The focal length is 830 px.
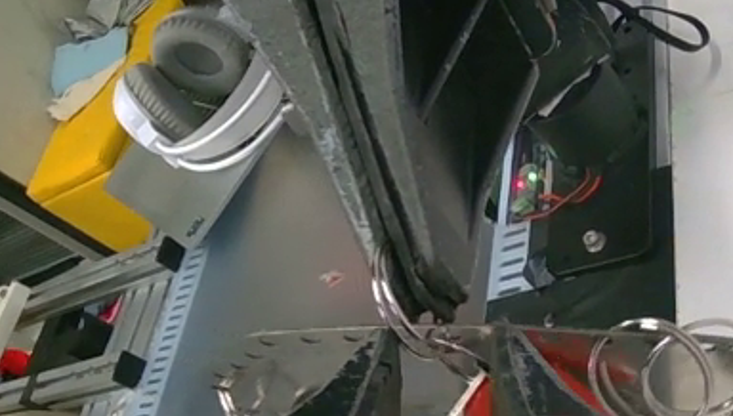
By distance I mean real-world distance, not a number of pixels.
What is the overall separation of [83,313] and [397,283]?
0.814 meters

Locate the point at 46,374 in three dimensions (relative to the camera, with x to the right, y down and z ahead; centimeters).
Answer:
(-30.6, 16.3, 82.5)

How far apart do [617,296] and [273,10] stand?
0.341m

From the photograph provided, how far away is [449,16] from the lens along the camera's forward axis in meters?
0.187

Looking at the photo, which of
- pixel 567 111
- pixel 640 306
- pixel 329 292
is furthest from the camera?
pixel 329 292

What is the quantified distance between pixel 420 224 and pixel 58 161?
2575mm

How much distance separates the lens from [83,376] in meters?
0.786

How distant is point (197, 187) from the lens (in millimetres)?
828

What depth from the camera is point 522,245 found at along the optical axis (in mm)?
530

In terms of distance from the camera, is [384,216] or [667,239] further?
[667,239]

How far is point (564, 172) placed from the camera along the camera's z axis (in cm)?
53.2

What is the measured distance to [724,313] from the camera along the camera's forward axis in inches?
16.00

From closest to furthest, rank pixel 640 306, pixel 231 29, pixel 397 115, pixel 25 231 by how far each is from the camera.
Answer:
pixel 397 115 → pixel 640 306 → pixel 231 29 → pixel 25 231

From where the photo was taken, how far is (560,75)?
0.444 metres

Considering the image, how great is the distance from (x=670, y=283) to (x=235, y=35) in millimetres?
568

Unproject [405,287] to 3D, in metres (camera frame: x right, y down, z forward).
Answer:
(0.008, 0.015, 0.158)

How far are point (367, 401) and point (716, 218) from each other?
39.1 centimetres

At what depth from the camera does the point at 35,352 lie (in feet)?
3.051

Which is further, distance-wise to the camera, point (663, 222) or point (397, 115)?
point (663, 222)

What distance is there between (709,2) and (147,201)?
1.973 ft

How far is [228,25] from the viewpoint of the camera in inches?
34.03

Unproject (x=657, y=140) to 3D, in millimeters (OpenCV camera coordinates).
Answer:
(183, -43, 503)

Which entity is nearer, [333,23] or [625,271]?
[333,23]
